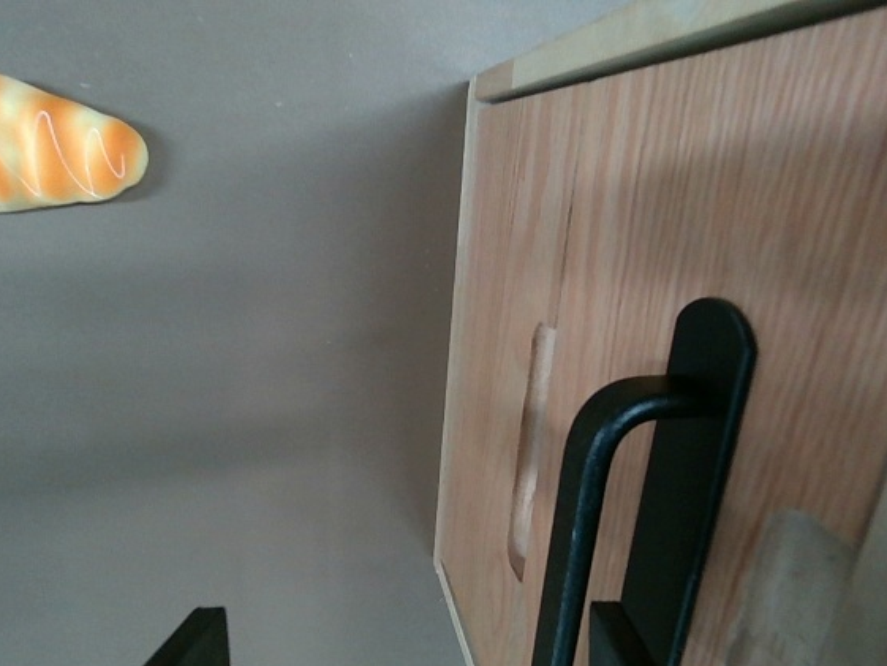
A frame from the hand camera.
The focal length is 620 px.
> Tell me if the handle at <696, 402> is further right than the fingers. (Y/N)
Y
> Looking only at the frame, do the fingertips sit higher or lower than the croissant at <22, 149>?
Lower
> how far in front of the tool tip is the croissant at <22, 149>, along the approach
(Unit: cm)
15.4 cm
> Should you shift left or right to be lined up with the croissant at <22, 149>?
Left
